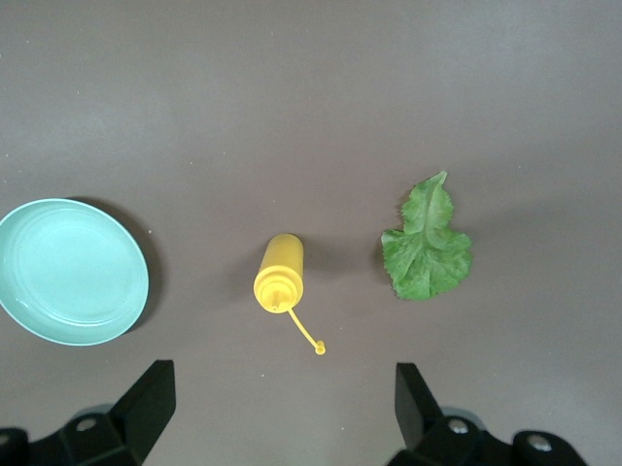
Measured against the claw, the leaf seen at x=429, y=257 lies right.
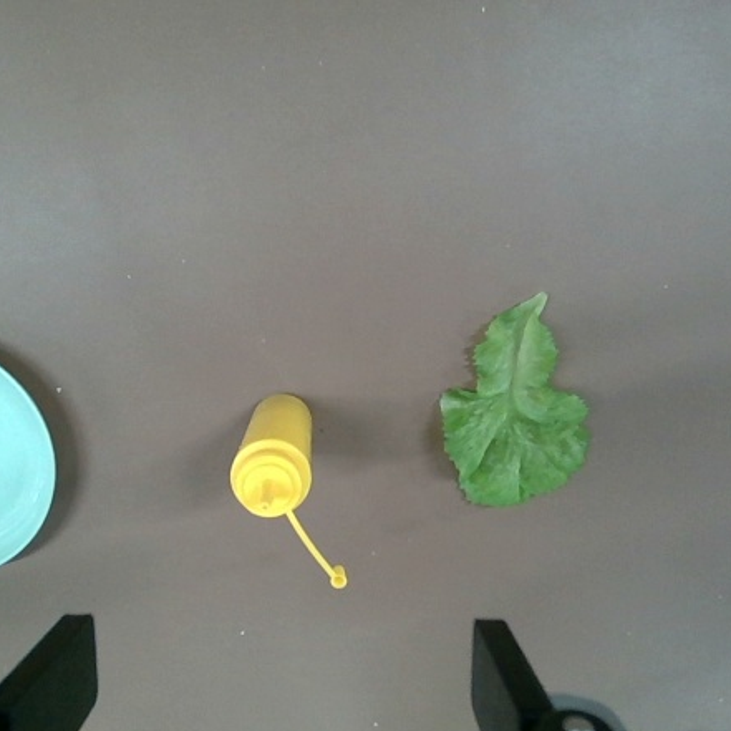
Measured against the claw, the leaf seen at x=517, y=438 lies right.
